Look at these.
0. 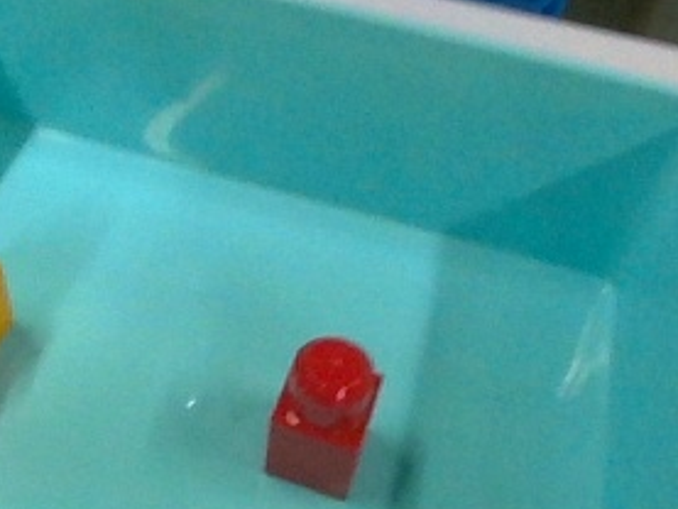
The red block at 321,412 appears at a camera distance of 308 millimeters.
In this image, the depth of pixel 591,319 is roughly 405 millimeters.
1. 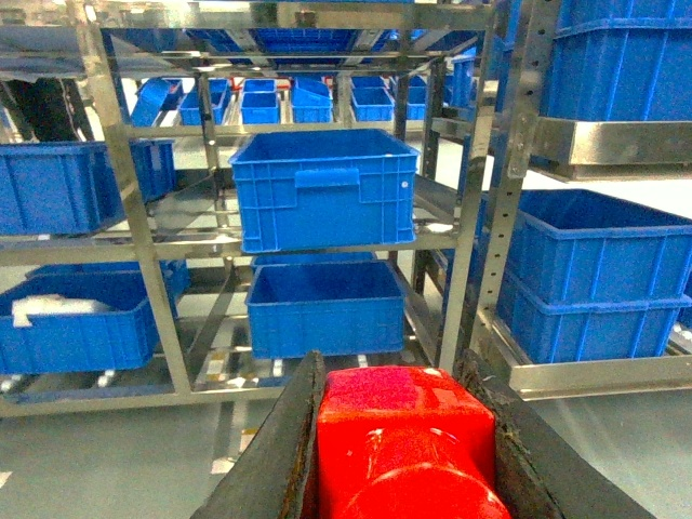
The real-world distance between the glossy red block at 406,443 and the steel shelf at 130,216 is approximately 876 millimeters.
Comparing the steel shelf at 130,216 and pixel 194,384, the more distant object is pixel 194,384.
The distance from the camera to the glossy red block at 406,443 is 73 millimeters.
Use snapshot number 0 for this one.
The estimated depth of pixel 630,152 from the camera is 372 millimeters.
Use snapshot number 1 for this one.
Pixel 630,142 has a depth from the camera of 736 millimeters.
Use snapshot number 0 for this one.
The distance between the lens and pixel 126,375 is 359 millimeters.
